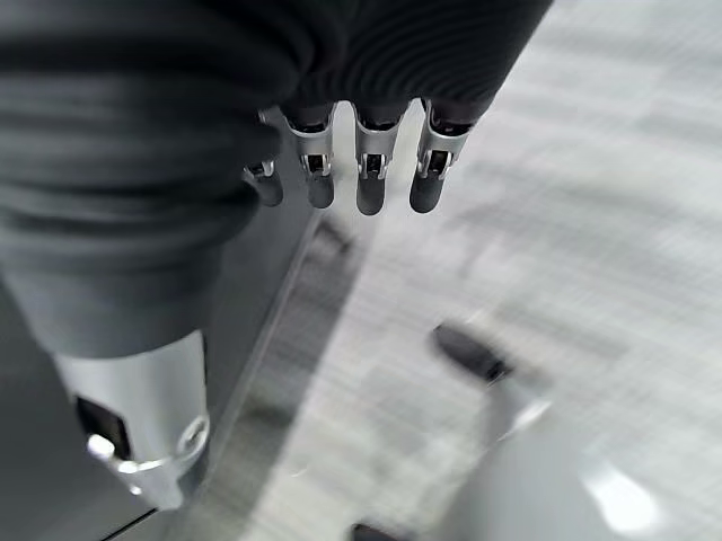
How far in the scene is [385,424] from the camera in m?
0.612

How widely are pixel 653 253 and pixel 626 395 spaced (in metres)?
0.212

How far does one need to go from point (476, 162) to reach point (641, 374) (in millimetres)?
407

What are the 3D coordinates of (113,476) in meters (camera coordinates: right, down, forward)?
(-0.163, 0.133, 0.255)

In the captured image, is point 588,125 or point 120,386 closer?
point 120,386

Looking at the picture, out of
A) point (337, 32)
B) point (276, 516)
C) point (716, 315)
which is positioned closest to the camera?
point (337, 32)

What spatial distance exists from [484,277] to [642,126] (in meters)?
0.328

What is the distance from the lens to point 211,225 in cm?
6.0

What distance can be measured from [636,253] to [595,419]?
0.254 m

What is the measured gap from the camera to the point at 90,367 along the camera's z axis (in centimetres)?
5.9

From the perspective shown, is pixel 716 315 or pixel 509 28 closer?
pixel 509 28

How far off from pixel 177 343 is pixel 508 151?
0.664m

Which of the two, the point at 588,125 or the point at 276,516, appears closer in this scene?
the point at 588,125

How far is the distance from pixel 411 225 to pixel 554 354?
1.005ft

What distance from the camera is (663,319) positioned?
51.2cm

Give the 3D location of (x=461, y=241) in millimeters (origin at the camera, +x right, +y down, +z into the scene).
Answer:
(202, -80, 608)

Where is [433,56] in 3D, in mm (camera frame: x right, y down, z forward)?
(18, -47, 72)

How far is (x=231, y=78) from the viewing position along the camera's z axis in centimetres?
5.2

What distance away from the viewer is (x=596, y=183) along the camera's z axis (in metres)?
0.558

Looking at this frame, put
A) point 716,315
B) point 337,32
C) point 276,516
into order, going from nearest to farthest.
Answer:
point 337,32 < point 716,315 < point 276,516

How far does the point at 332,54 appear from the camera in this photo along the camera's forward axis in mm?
67

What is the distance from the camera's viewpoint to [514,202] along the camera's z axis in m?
0.590

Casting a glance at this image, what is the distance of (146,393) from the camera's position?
65mm
